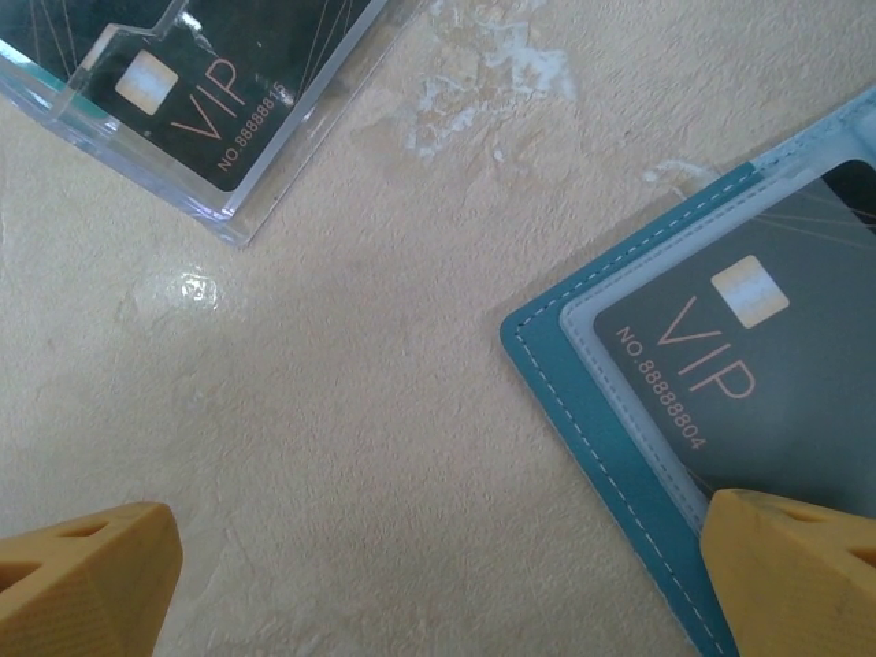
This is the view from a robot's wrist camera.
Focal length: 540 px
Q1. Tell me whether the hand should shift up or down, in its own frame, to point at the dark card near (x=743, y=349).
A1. up

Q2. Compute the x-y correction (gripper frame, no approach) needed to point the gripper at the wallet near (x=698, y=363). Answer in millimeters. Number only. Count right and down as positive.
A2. [48, -23]

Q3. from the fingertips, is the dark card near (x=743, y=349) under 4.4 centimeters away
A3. nope

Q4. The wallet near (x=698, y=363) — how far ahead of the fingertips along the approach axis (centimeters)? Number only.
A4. 1.6

